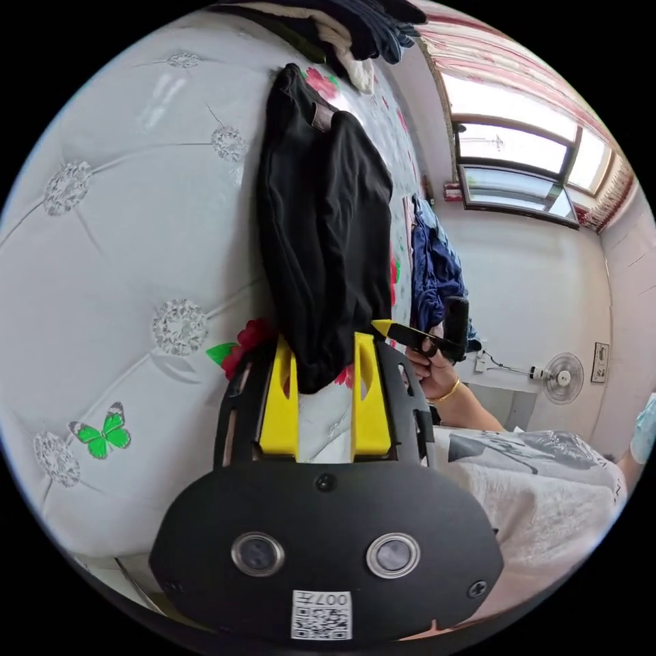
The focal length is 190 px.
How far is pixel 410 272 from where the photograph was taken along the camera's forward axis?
840 mm

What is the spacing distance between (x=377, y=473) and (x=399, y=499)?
0.036ft

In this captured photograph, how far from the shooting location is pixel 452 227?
202.9cm

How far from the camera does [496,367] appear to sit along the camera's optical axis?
1798mm

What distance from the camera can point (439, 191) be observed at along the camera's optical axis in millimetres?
1917

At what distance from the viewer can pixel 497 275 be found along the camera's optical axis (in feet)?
5.797

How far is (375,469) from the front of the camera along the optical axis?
49 mm

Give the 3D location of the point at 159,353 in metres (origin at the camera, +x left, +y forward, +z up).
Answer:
(0.098, 0.083, -0.011)

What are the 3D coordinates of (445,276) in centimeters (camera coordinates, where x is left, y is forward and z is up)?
(-68.6, 100.6, 34.6)

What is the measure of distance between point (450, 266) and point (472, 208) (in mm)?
1563

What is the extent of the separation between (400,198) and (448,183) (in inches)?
83.65

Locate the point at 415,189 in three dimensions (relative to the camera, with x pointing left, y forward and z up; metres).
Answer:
(-0.614, 1.088, 1.053)

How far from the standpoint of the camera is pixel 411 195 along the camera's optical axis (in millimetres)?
867

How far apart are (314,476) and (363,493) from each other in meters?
0.015

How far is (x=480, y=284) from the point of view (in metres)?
1.897

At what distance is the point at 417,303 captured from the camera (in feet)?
3.009

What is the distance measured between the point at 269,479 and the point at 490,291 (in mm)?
2709
